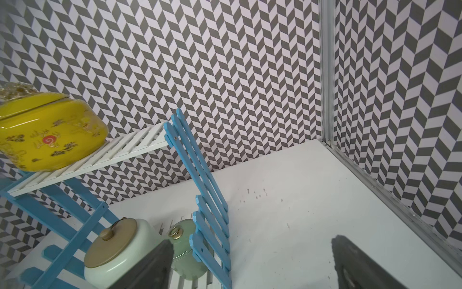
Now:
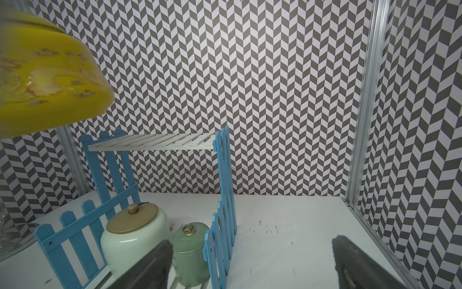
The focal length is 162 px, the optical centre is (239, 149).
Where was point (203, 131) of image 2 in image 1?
[162, 117]
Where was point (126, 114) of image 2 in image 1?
hidden
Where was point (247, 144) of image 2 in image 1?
[213, 116]
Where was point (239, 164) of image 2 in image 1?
[212, 140]
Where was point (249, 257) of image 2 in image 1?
[245, 228]
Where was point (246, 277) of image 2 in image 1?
[246, 249]
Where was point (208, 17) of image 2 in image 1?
out of view
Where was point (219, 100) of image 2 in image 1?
[166, 76]
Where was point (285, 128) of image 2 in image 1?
[249, 86]
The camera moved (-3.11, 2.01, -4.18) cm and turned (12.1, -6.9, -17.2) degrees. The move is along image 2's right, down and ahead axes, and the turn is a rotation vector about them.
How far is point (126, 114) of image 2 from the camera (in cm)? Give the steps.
In image 1: hidden, so can't triangulate
Estimated depth ≈ 65.4 cm
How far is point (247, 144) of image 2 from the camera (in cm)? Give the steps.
In image 1: (213, 116)
Lens distortion: small
Corrected for the turn = (213, 116) rotated by (-12.1, 6.9, 17.2) degrees = (238, 147)
Disparity in x = 238 - 247 = -9 px, too small to triangulate
Estimated depth ≈ 62.6 cm
